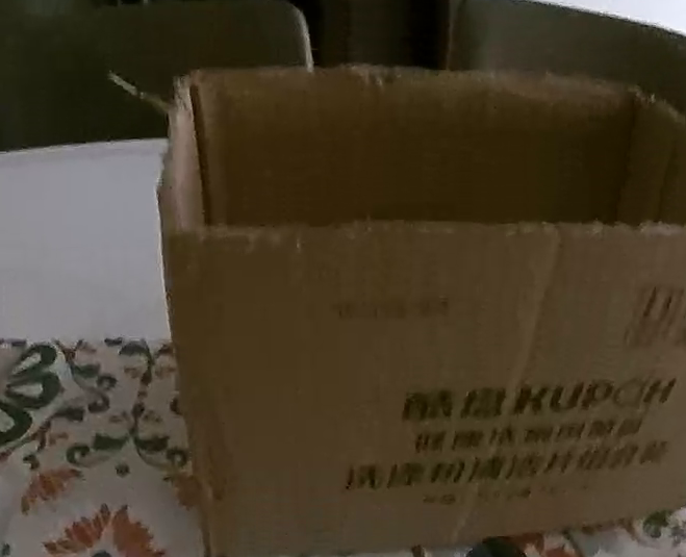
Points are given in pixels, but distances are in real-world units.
[INFO] distance from pixel column 146, row 277 to pixel column 403, row 36: 1353 millimetres
[INFO] pixel column 37, row 18 depth (from camera): 597 millimetres
[INFO] distance camera to pixel column 568, row 358: 190 millimetres
[INFO] pixel column 146, row 277 depth value: 398 millimetres
